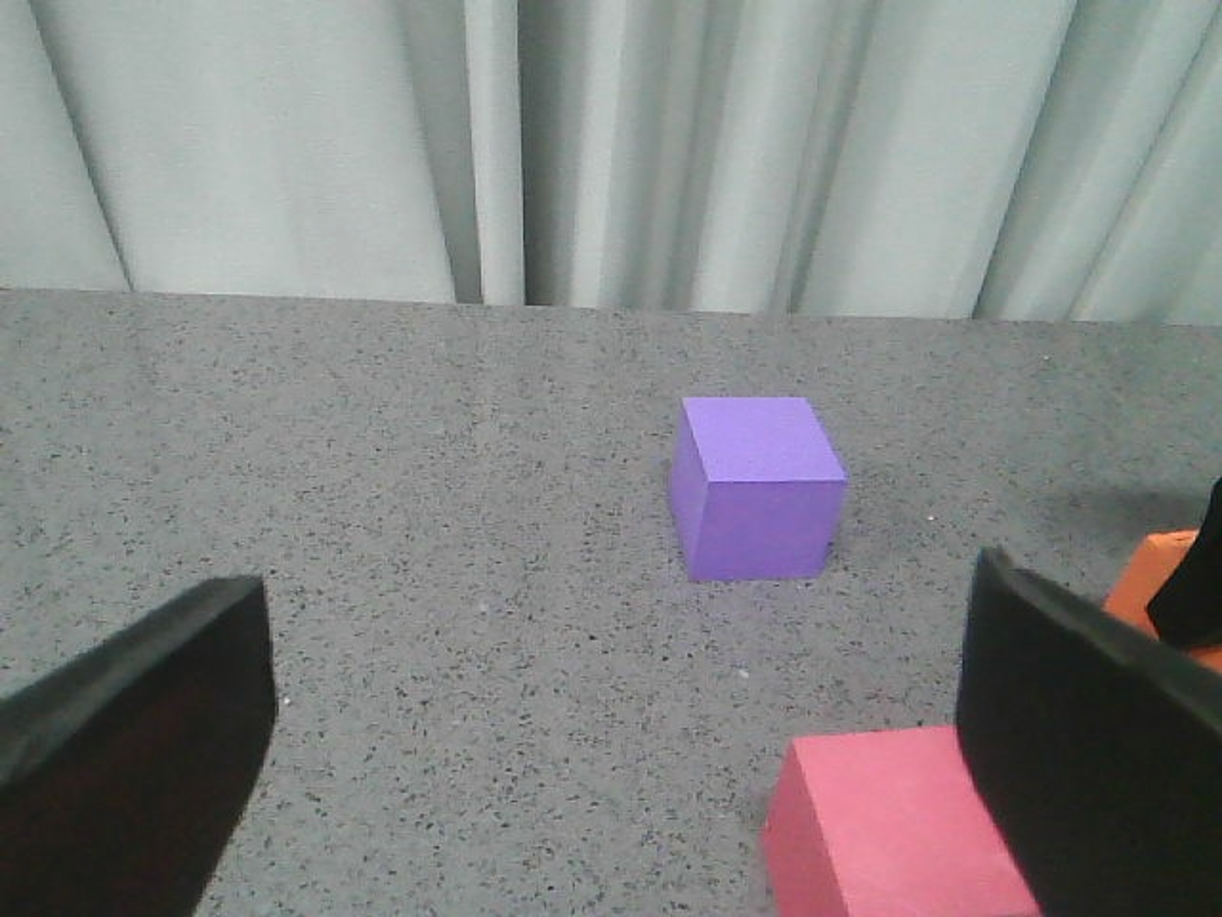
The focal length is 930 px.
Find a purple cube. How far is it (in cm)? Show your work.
Position in the image: (758, 486)
Opposite edges: (758, 398), (758, 577)
Size in pixels = 577 − 398 = 179 px
Physical size ≈ 8.2 cm
Depth = focal length × physical size / size in pixels = 930 × 8.2 / 179 = 42.6 cm
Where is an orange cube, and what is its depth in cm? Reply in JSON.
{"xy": [1167, 572], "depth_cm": 35.2}
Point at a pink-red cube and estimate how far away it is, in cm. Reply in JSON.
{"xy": [888, 831], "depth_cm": 26.9}
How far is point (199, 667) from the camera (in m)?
0.080
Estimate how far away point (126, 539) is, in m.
0.415
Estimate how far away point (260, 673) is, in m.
0.091
